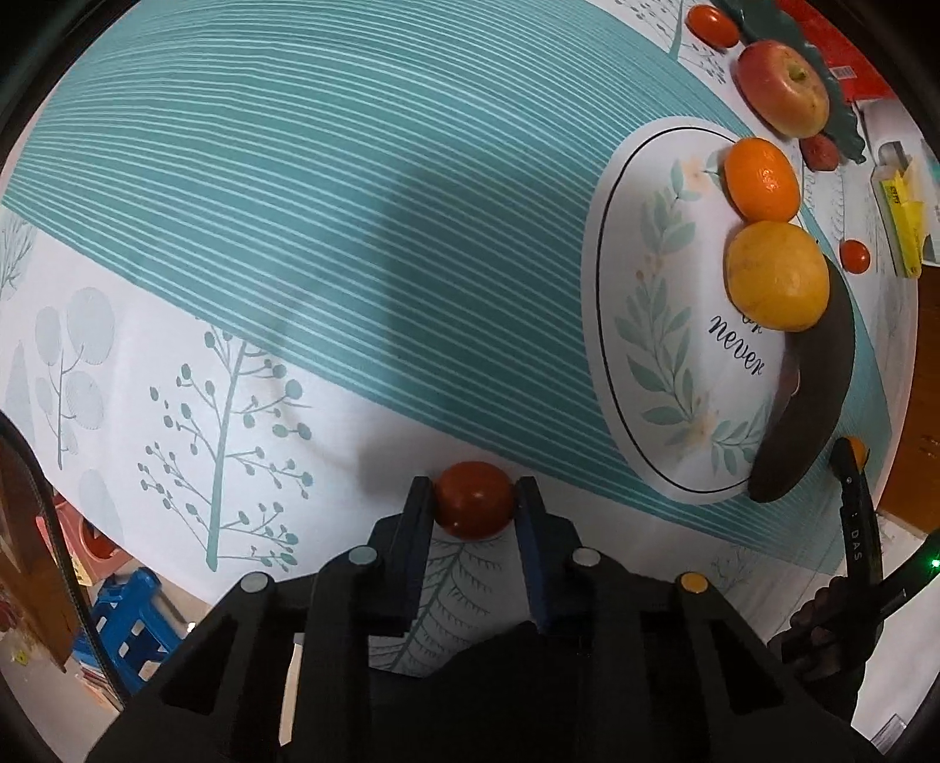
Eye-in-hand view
If the robot picked up the small red tomato at pixel [474, 491], which horizontal direction would it need to carry it to reach the white patterned plate at pixel [687, 377]? -> Right.
Do you think the small red tomato at pixel [474, 491] is too wide for the gripper fingers if they open to 0.0096 m? Write 1 for yes and 0 for no. -> 1
